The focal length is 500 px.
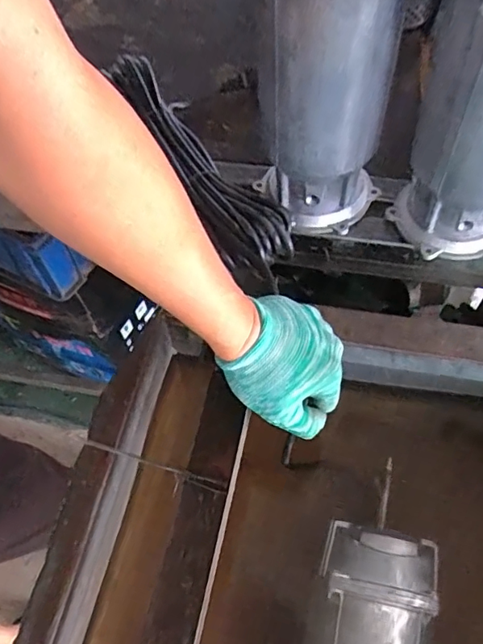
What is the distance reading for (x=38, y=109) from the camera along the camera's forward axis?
0.808 ft

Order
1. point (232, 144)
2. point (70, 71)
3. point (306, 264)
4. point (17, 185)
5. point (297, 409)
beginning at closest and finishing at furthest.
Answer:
point (70, 71) < point (17, 185) < point (297, 409) < point (306, 264) < point (232, 144)

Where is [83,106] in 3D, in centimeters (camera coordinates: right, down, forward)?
(-7.2, -9.2, 25.6)

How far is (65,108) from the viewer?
0.249 metres

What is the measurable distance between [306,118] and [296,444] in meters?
0.354

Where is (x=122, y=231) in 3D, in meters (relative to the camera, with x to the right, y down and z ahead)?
(-0.067, -0.045, 0.301)

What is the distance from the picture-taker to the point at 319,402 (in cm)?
42.7

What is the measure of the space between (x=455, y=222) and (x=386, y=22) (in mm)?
192

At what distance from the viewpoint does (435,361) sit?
50.3 cm

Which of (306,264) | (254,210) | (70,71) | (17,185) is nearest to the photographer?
(70,71)

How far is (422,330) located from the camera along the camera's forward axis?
513 mm

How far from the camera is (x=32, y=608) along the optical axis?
1.243 ft

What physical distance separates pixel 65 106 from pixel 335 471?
46.1 centimetres

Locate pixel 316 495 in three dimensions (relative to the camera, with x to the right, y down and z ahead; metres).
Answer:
(0.089, 0.211, 0.560)

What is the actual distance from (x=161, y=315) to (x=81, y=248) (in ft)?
0.764

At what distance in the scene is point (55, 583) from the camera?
15.18 inches

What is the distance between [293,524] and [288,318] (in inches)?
10.96

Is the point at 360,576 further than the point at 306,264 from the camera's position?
No

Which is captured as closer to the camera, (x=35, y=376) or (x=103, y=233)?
(x=103, y=233)

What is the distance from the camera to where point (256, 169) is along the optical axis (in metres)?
0.669

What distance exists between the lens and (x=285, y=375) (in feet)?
1.334

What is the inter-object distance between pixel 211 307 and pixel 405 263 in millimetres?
309
